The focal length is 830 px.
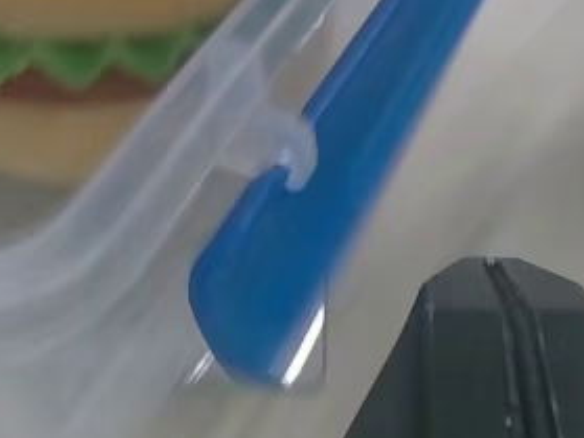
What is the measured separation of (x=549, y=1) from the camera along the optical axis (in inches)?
9.97

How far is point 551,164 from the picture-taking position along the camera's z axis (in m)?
0.21

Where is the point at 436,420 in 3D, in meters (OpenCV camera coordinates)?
(0.011, 0.016, 0.064)

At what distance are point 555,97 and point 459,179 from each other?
0.05 m

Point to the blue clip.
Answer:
(358, 141)

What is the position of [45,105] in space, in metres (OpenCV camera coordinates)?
(-0.046, -0.021, 0.166)

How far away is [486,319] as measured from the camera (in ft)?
0.24

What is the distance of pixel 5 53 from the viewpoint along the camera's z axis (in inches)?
6.20

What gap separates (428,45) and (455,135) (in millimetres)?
54

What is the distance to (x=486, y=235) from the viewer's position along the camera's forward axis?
193 millimetres

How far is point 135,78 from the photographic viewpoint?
162 millimetres

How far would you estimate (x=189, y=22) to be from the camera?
0.15m

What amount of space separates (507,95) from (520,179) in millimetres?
31

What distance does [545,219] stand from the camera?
0.20m
